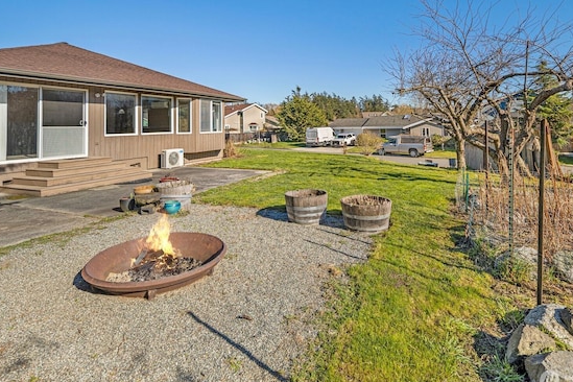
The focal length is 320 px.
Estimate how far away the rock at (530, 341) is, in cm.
230.5
